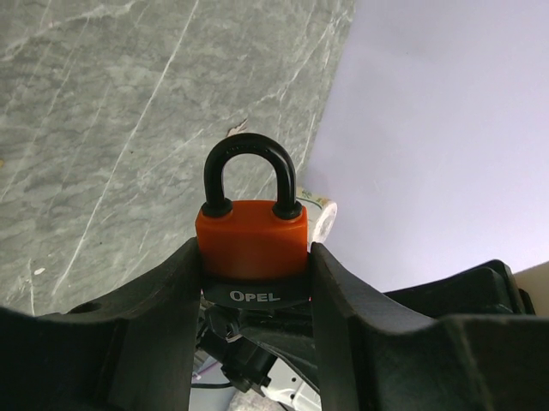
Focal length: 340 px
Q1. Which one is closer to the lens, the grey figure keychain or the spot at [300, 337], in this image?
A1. This photo doesn't show any grey figure keychain.

Q2. Guess how far the spot at [277, 79] is from the lens. (in mm) Roughly is fine.
A2. Looks like 481 millimeters.

Q3. Where in the image do you see an orange padlock, and how far from the camera (in mm)?
A3. [253, 235], 120 millimeters

Q4. In this picture, how far from the camera is the spot at [206, 294] (mm)? Roughly is fine.
A4. Close to 131 millimeters.

